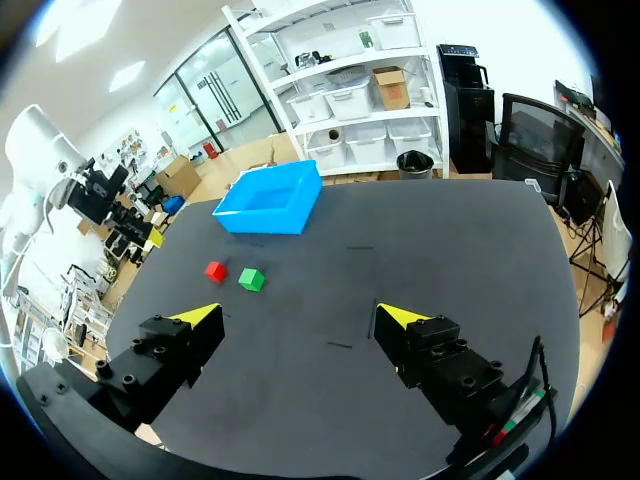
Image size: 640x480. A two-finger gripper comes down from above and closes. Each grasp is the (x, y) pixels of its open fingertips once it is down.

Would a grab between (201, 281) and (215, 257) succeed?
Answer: No

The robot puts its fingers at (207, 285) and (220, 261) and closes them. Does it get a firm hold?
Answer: Yes

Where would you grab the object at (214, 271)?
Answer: [[211, 288], [224, 260]]

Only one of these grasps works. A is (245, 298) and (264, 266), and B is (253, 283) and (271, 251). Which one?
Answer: A

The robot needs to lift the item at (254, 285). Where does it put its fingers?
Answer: [[238, 297], [270, 266]]

